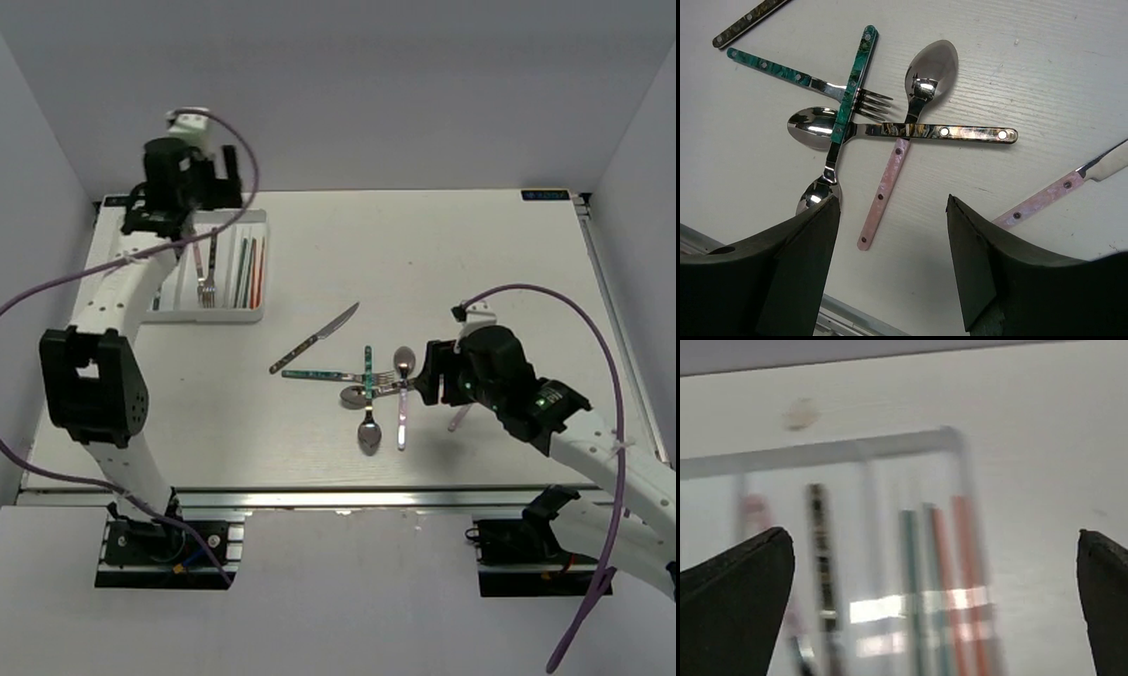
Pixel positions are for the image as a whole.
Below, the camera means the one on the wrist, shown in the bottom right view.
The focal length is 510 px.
What is the projected distance from the fingertips to the fork at pixel 833,667 along the approach direction? (in m) A rough figure will do. 0.05
How much do the fingers need to go left or right to get in line with the fork at pixel 833,667? (in m) A rough figure will do. Use signs: + is right. -0.08
